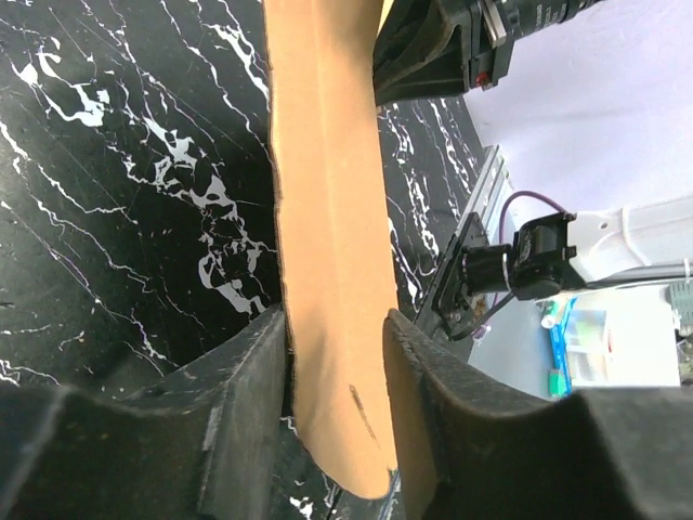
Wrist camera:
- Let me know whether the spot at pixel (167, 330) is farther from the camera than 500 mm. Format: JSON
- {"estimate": false}
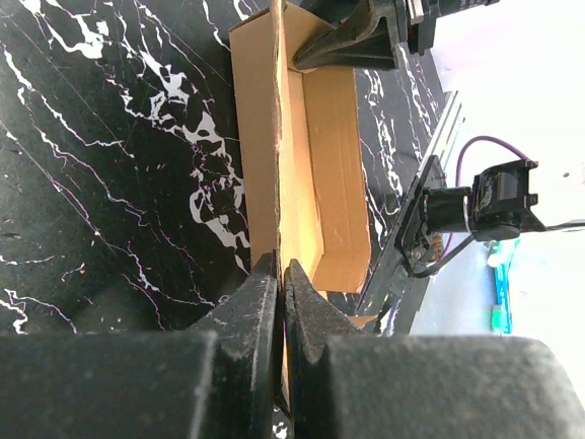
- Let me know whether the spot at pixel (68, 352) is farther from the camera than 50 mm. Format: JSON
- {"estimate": false}
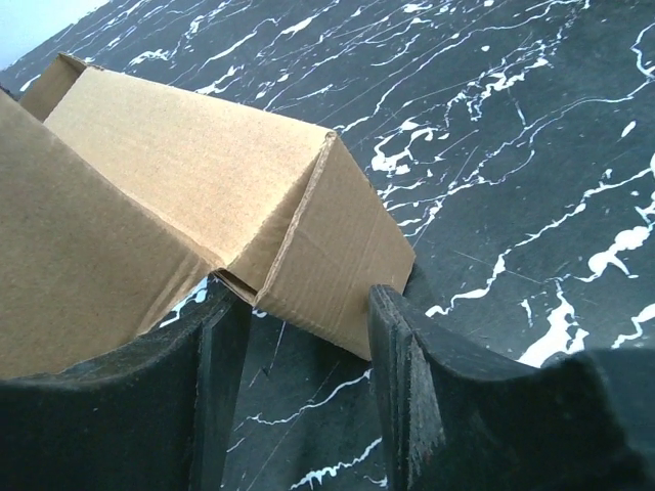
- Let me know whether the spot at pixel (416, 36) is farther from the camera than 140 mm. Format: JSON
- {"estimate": true}
